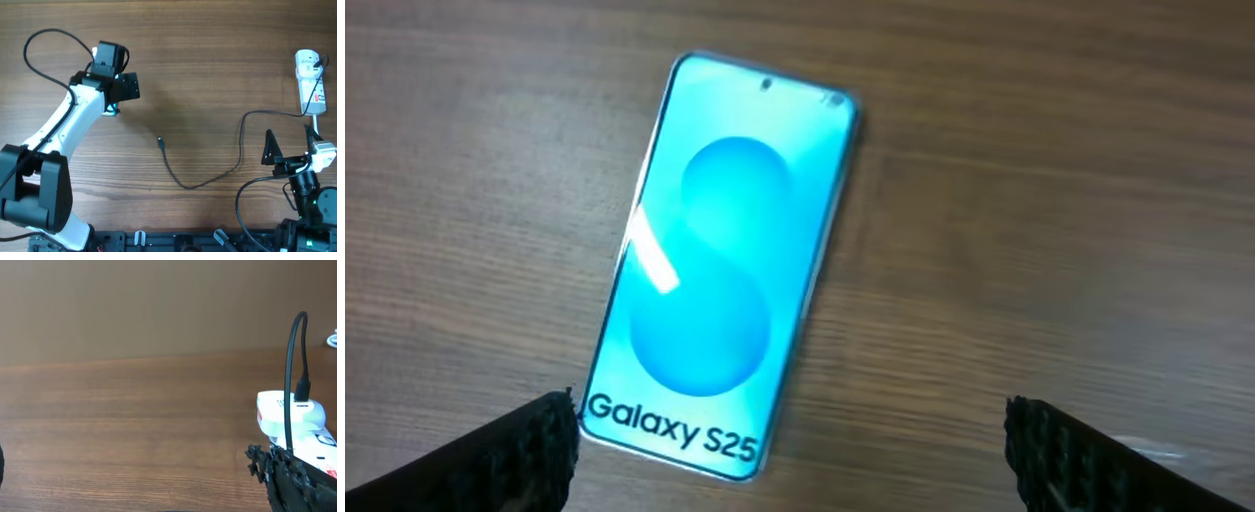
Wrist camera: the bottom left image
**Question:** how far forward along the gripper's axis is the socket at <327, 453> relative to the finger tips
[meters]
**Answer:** 0.151 meters along the approach axis.

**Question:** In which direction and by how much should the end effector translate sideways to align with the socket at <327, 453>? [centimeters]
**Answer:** 20.6 centimeters to the right, approximately.

